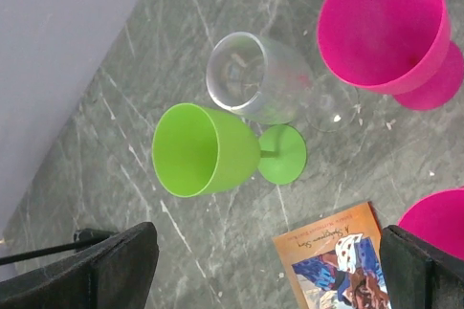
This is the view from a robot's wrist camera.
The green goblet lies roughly 10 inches from the fingertips.
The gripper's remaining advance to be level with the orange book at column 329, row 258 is 5 inches.
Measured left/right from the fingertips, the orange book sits 2 inches right.
